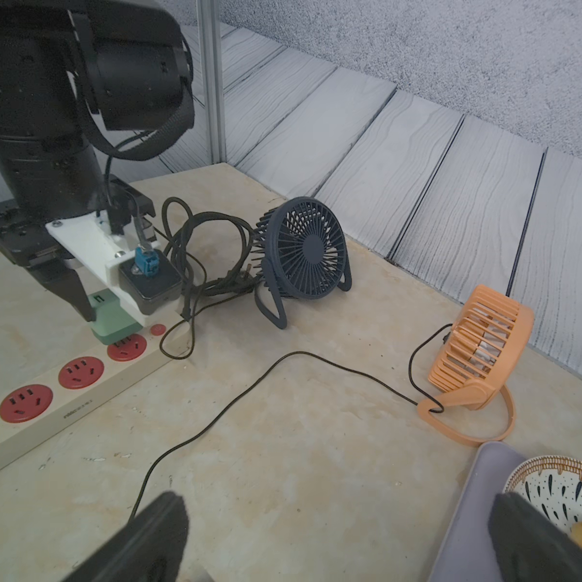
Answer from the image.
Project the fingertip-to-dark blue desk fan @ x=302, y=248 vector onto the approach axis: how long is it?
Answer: About 0.35 m
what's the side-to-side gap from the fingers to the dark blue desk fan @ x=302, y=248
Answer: Left 0.05 m
